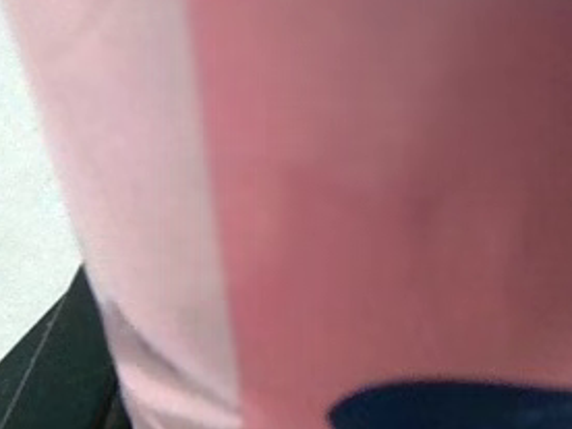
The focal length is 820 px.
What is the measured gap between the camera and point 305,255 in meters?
0.052

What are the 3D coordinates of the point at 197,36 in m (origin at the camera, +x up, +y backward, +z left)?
(0.010, -0.047, 0.005)

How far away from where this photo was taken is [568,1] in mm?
41

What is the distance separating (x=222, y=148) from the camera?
50 millimetres

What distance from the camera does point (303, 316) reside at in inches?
2.13

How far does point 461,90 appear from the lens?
4.4 centimetres

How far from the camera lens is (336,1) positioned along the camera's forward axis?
4.3 centimetres

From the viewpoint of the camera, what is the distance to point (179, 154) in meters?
0.052

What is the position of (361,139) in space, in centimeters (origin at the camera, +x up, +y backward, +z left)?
(0.4, -4.7, -0.4)

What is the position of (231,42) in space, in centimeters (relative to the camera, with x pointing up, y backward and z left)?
(1.0, -4.7, 0.3)

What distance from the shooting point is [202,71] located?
0.159 feet

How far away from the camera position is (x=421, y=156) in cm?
4.7
